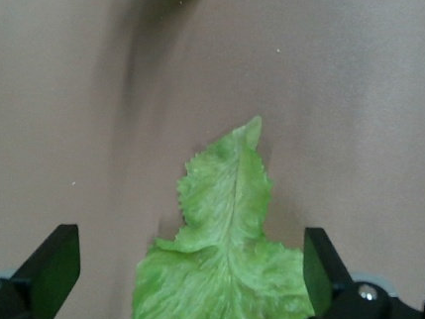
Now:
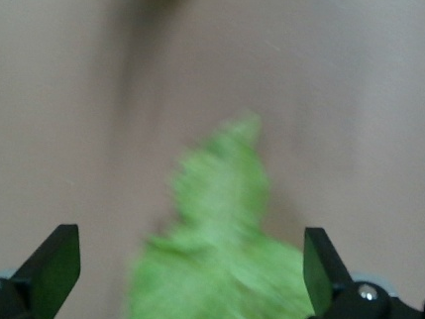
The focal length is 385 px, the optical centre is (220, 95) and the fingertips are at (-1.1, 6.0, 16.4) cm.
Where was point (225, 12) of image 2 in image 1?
[228, 15]
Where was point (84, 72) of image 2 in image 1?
[89, 74]
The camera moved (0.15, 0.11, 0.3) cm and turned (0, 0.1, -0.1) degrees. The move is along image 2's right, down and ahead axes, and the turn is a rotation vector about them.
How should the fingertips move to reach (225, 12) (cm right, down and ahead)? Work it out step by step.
Same point in image 1: (228, 15)
Lens distortion: small
Corrected for the turn = (228, 15) rotated by (0, -0.1, 0.1) degrees = (227, 15)
Disparity in y = 15 - 12 = 3 px, too small to triangulate
Depth by eye ≈ 26.5 cm
Right of the camera = (x - centre x) · depth / focal length = (225 - 220) · 26.5 / 385 = 0.3 cm
Down from the camera = (y - centre y) · depth / focal length = (12 - 95) · 26.5 / 385 = -5.7 cm
Offset = (right, down, depth) - fingertips = (0.3, -5.7, 26.5) - (-1.1, 6.0, 16.4) = (1.4, -11.7, 10.1) cm
Between the fingers? no
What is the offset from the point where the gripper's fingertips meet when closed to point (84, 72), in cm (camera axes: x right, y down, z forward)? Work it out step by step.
Same point in image 1: (89, 74)
Lens distortion: small
Corrected for the turn = (89, 74) rotated by (0, -0.1, 0.1) degrees = (88, 74)
Disparity in x = 88 - 84 = 4 px, too small to triangulate
Depth by eye ≈ 27.7 cm
Right of the camera = (x - centre x) · depth / focal length = (84 - 220) · 27.7 / 385 = -9.8 cm
Down from the camera = (y - centre y) · depth / focal length = (72 - 95) · 27.7 / 385 = -1.7 cm
Offset = (right, down, depth) - fingertips = (-9.8, -1.7, 27.7) - (-1.1, 6.0, 16.4) = (-8.7, -7.7, 11.3) cm
Between the fingers? no
